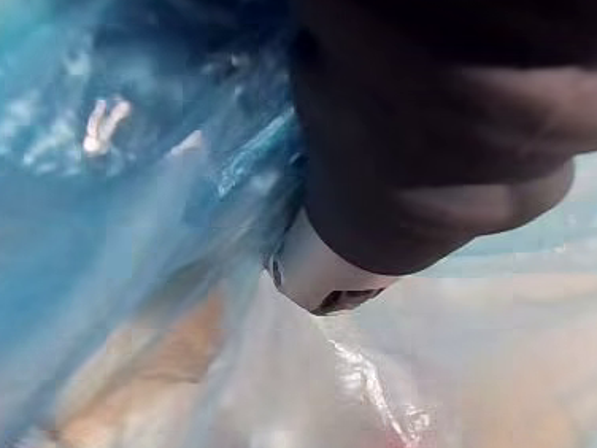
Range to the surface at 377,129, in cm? It's about 9.9 cm away.
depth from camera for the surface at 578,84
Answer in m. Roughly 0.077 m.
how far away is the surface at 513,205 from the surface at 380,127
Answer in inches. Close to 1.4 in.
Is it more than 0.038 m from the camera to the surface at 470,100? Yes.
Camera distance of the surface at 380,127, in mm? 98 mm from the camera.
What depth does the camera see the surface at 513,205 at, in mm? It's 107 mm away.
